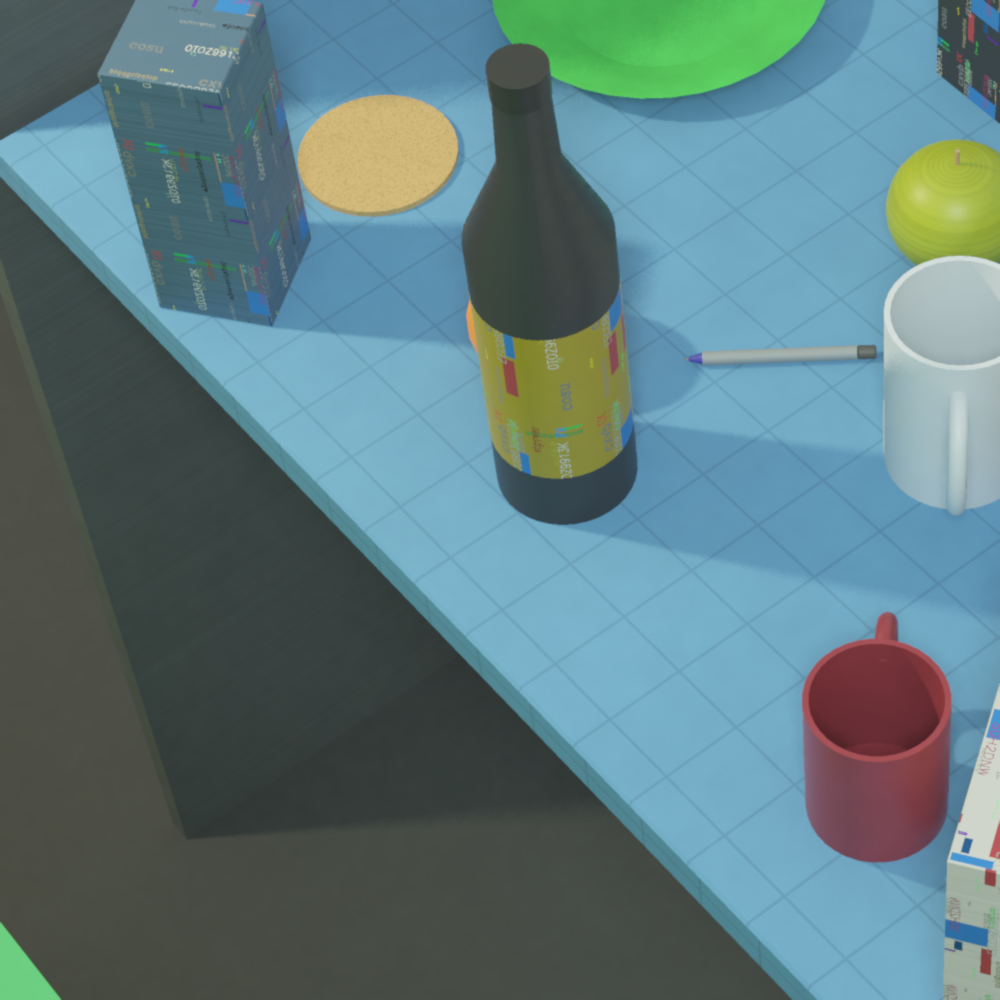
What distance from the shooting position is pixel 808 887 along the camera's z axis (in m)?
1.55

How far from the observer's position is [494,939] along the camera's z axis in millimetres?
2464

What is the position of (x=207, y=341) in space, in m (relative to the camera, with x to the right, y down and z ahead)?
(-0.164, -0.089, 1.803)

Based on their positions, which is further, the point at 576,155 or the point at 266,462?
the point at 266,462

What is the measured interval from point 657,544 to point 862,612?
0.12m

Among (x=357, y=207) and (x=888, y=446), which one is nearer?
(x=888, y=446)

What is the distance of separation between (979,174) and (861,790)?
395 mm

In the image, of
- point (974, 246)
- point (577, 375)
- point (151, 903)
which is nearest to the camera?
point (577, 375)

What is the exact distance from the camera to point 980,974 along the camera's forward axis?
137.4cm

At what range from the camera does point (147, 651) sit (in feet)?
7.73

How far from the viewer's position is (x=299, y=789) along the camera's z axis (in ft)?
8.41

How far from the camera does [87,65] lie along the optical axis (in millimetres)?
1949

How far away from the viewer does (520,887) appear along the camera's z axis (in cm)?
249.0

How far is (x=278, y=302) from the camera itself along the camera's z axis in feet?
5.93

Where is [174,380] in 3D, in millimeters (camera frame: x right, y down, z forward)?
(-221, -81, 2185)

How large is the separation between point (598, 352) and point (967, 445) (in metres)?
0.19

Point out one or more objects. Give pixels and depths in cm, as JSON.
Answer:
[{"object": "mug", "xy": [877, 719], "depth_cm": 157.7}, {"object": "coaster", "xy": [378, 155], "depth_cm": 187.4}]

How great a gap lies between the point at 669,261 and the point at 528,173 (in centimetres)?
29.9
